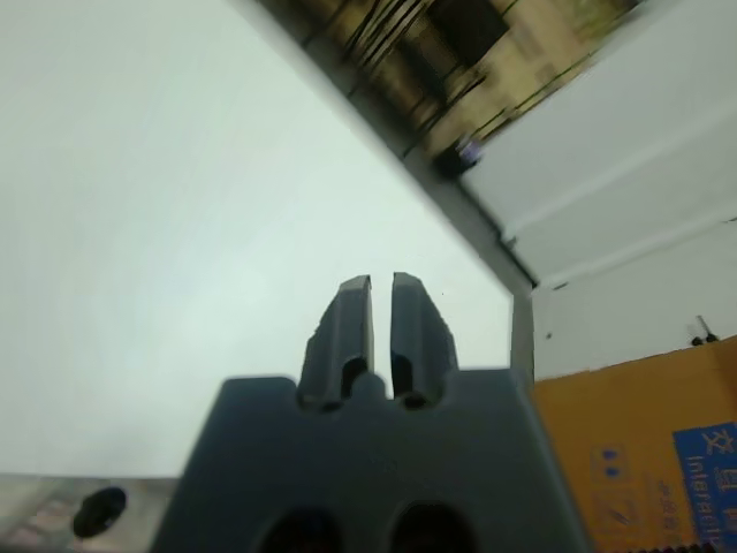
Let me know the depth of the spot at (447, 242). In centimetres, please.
The depth is 59.6 centimetres.

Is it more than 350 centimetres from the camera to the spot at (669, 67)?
No.

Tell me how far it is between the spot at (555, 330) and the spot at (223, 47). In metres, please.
Roughly 2.745 metres.

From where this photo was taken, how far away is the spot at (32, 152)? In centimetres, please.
Close to 22.0 centimetres.

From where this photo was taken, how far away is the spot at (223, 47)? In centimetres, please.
That's 40.2 centimetres.

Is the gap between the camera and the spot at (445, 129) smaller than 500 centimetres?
Yes.

